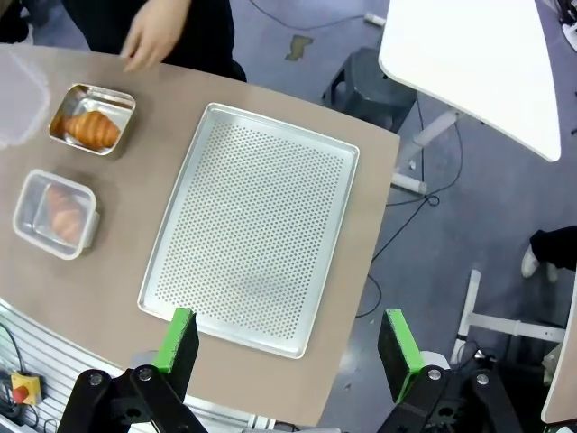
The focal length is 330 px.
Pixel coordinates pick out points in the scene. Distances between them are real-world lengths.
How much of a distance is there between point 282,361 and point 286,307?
10.0 cm

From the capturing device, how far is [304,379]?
546 millimetres

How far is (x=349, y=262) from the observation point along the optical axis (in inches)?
22.96

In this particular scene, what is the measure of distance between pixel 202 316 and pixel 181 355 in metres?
0.46

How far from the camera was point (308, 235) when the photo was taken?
0.58 metres

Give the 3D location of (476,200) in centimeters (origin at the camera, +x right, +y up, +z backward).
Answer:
(104.2, 12.3, -161.0)

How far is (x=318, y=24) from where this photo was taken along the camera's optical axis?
1.68 metres

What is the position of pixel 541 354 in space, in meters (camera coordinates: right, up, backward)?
(1.582, -0.823, -1.485)

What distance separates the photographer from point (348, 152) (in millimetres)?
611

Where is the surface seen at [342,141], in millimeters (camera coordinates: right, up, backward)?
(103, 158, -615)

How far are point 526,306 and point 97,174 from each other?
215.4 cm

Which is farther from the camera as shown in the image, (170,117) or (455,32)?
(455,32)

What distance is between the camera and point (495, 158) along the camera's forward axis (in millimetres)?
1666

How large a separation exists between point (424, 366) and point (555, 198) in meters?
2.40

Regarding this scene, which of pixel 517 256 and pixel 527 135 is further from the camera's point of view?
pixel 517 256

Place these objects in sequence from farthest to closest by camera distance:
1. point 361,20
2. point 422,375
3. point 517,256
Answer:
point 361,20, point 517,256, point 422,375

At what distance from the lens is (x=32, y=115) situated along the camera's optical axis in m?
0.56

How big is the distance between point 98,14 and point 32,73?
0.858 ft

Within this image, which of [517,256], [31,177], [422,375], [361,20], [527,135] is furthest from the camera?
[361,20]

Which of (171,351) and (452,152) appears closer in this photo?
(171,351)

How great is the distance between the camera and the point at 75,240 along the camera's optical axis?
50.8 centimetres

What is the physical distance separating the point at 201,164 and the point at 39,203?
1.185 ft

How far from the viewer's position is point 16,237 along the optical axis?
0.52 meters
